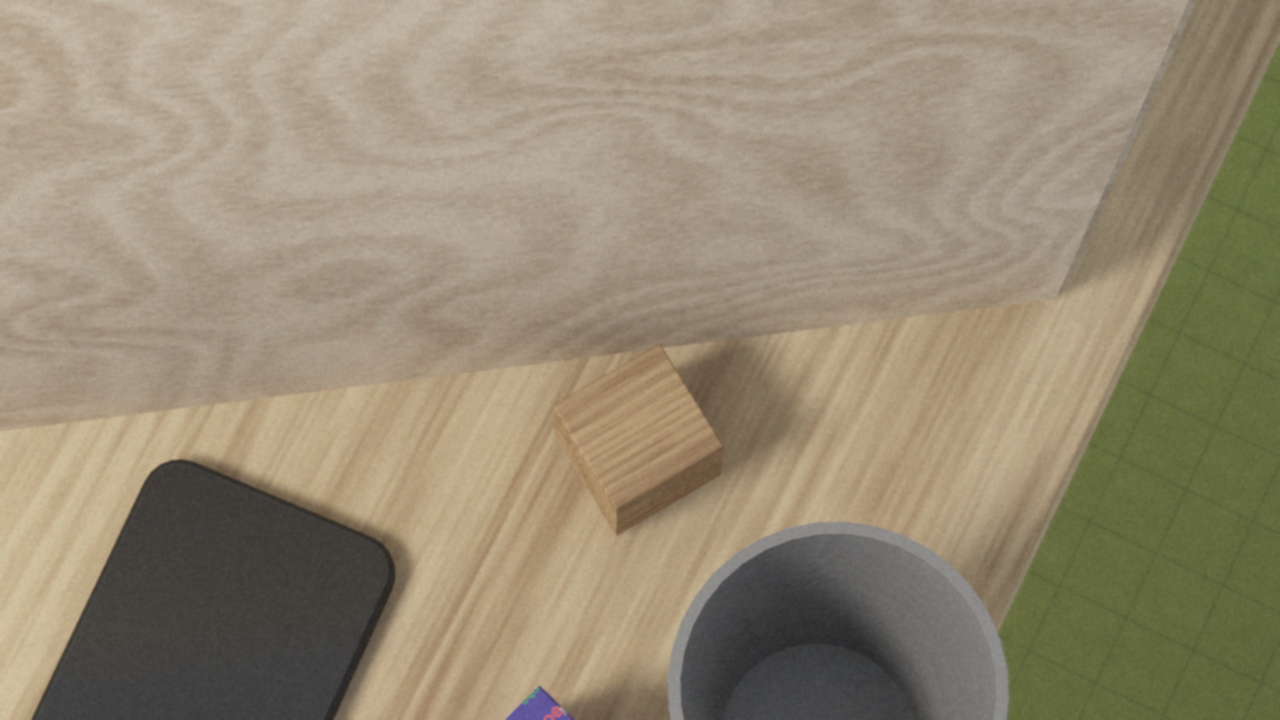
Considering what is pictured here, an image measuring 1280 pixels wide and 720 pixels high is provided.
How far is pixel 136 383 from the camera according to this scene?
922 millimetres

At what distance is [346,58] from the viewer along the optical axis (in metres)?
0.712

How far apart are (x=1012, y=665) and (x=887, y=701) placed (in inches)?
28.65

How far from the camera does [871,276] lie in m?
0.917

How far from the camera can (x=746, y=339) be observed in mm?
958

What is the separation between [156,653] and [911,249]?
0.727 ft

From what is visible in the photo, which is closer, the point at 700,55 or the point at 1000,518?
the point at 700,55

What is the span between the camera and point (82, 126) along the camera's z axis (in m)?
0.730

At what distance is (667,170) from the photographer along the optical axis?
2.656 ft

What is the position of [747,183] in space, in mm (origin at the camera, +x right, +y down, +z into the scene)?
(25, -41, 827)

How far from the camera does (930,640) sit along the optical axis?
891 mm

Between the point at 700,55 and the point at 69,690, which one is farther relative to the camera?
the point at 69,690

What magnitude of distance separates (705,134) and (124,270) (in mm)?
143

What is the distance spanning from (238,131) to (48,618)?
234mm

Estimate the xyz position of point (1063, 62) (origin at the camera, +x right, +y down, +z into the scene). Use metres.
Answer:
(0.092, -0.065, 0.774)

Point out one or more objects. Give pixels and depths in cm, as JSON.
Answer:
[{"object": "block", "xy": [638, 439], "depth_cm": 91.8}]

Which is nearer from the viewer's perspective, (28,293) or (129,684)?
(28,293)

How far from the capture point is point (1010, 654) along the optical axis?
1.648 metres
